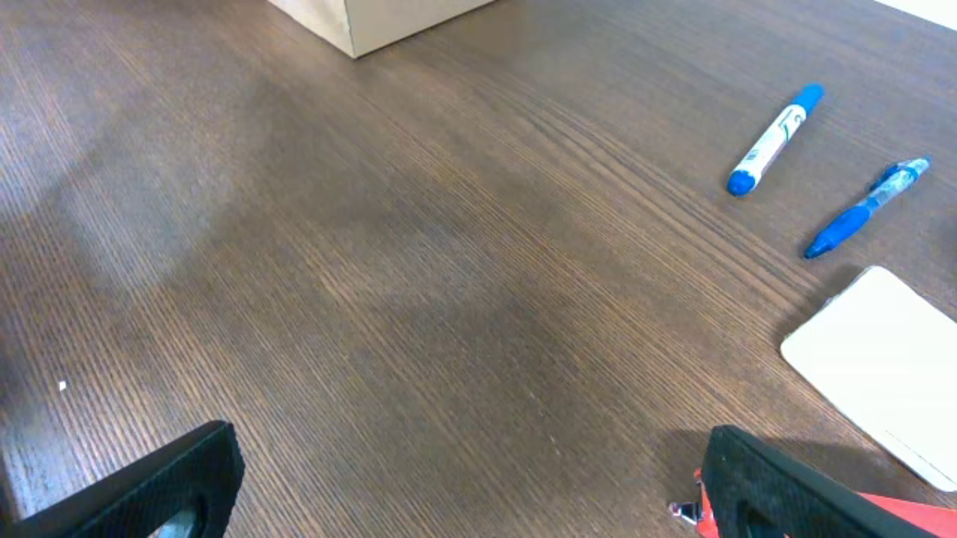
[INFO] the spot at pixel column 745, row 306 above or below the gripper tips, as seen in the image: above
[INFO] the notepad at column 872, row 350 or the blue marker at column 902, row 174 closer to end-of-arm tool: notepad
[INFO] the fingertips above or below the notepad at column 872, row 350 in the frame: below
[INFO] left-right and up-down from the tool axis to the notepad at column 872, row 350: right: 18.4 cm and down: 5.6 cm
